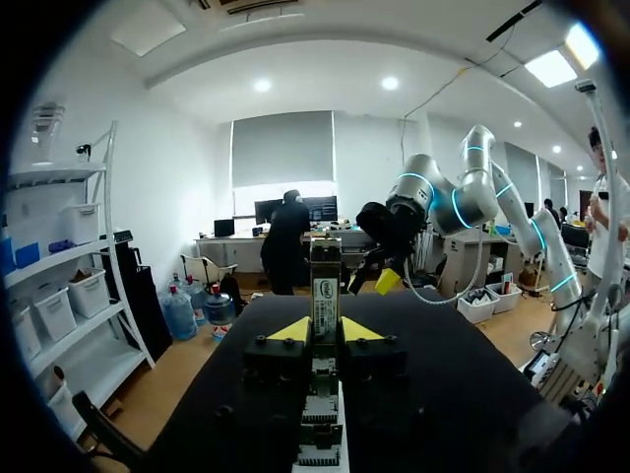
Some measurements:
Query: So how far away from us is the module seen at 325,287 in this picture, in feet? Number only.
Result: 0.4
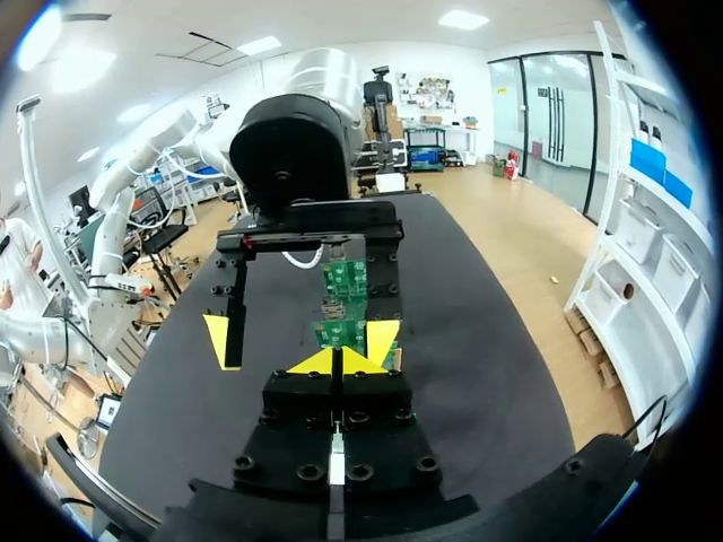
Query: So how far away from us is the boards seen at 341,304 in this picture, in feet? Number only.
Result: 0.6
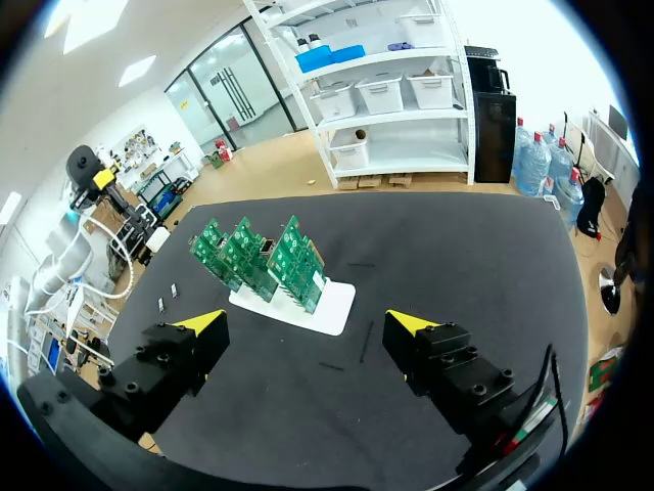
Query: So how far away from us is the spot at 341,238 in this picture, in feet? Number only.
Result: 1.3
